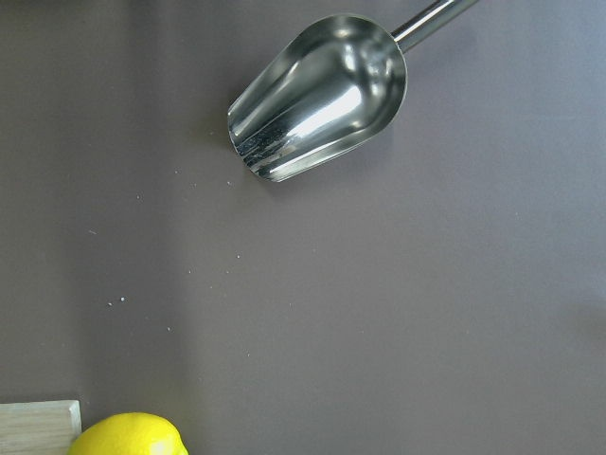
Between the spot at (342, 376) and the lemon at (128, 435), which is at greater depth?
That would be the spot at (342, 376).
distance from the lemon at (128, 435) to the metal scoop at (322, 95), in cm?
~30.3 centimetres
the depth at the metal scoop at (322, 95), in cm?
34.3 centimetres from the camera.
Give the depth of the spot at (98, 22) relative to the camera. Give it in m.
Maybe 0.349 metres.
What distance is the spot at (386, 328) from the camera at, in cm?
Looks like 38.9 centimetres.
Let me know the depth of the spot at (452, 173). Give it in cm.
Maybe 38.5 centimetres.
